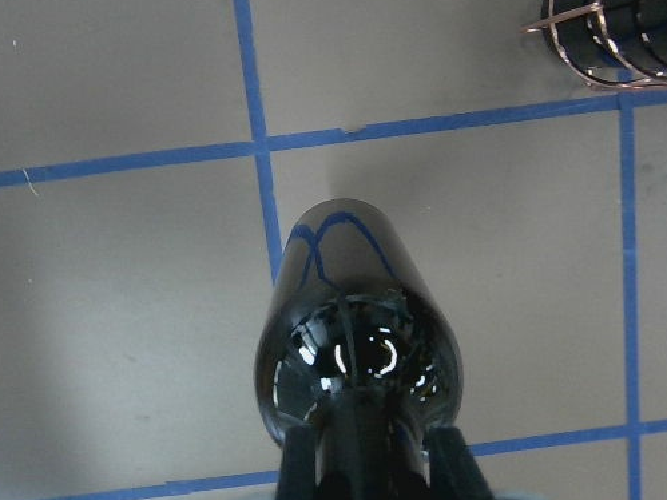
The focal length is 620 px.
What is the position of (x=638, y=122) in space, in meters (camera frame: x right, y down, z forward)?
(0.204, -0.086, 0.412)

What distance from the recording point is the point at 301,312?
210 mm

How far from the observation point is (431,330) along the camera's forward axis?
0.21 metres

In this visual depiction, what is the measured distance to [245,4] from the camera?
0.39 meters

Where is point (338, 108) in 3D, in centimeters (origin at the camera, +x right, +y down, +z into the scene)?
(0.4, -9.3, 40.3)

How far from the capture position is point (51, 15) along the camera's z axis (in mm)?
384

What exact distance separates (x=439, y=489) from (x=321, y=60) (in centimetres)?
31.1

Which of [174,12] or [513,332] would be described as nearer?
[174,12]

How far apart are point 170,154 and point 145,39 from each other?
0.243 ft

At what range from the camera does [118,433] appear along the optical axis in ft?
1.47

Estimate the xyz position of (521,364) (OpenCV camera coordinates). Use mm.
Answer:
(135, 82, 447)

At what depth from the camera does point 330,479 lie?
0.14 m

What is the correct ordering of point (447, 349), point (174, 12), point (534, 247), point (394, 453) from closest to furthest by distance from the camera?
point (394, 453)
point (447, 349)
point (174, 12)
point (534, 247)

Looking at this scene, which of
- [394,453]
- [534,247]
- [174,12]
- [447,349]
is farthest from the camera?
[534,247]

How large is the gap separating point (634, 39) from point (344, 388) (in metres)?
0.21

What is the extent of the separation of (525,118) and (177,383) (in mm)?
302

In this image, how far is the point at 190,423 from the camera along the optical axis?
0.45 meters

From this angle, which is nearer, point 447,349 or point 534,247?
point 447,349

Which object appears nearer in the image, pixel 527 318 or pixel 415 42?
pixel 415 42

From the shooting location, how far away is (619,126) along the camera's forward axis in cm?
41.2

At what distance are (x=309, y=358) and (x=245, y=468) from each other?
0.29 m

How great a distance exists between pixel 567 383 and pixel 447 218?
15.2 centimetres

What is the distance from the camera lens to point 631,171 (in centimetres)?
41.9
